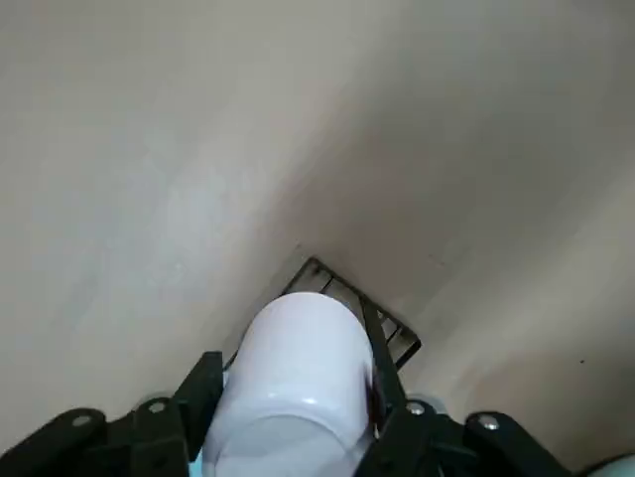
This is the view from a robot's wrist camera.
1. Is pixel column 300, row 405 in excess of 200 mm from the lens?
No
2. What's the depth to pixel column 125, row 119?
329 mm, roughly.
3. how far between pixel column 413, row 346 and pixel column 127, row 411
Around 294 mm, point to point.
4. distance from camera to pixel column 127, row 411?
Roughly 387 mm.
